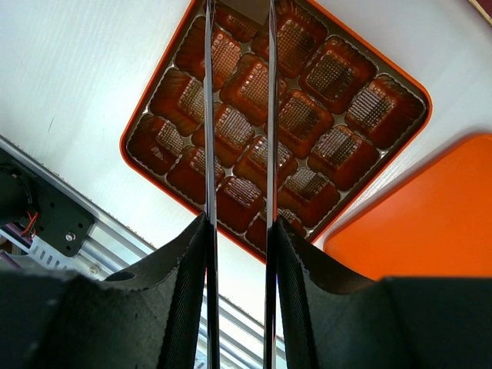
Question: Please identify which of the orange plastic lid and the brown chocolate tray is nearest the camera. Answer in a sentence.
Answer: Weighing the orange plastic lid against the brown chocolate tray for camera distance, the nearer is the brown chocolate tray.

